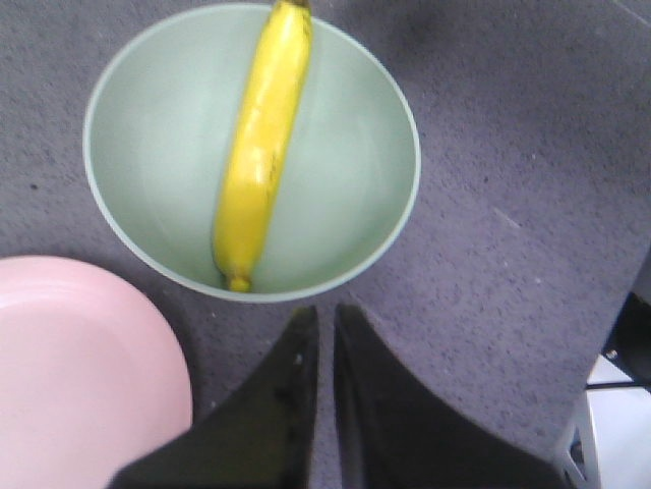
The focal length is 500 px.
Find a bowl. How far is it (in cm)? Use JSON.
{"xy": [154, 133], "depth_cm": 33.8}
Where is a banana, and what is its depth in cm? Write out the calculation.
Position in the image: (262, 143)
Opposite edges: (233, 136), (287, 150)
Apparent size = √((287 − 233)² + (150 − 136)²) = 56 px
Real size ≈ 3.6 cm
Depth = focal length × real size ÷ apparent size = 500 × 3.6 ÷ 56 = 32.1 cm
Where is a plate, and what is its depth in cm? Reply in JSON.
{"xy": [71, 378], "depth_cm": 30.7}
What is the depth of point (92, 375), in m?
0.309
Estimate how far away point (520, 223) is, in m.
0.423
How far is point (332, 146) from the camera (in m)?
0.378
